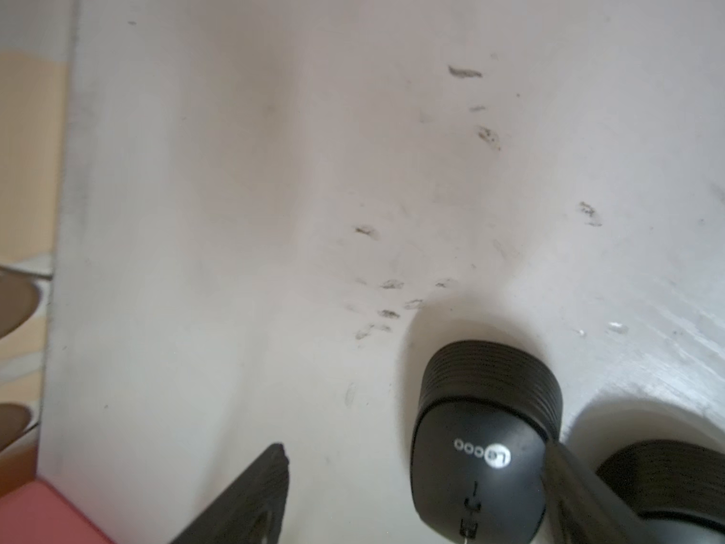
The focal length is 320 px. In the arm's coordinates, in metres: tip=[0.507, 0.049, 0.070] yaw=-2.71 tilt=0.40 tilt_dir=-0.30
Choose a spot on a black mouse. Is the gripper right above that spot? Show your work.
Black mouse: at (488, 407)
Where the gripper would land: (433, 410)
Error right in the image ≈ 0.020 m
Error up in the image ≈ 0.006 m
Image right, in the arm's axes = (cos(yaw), sin(yaw)) = (cos(-2.71), sin(-2.71)) = (-0.908, -0.418)
Image up, in the arm's axes = (-sin(yaw), cos(yaw)) = (0.418, -0.908)
Move = error right × image right + error up × image up = 0.020 × (-0.908, -0.418) + 0.006 × (0.418, -0.908) = (-0.016, -0.014) m
Target = tip + move = (0.507, 0.049) + (-0.016, -0.014) = (0.491, 0.035) m
Distance to move = √((-0.016)² + (-0.014)²) = 0.021 m
Lined up (within 0.02 m)? 0.021 ≥ 0.02, so no
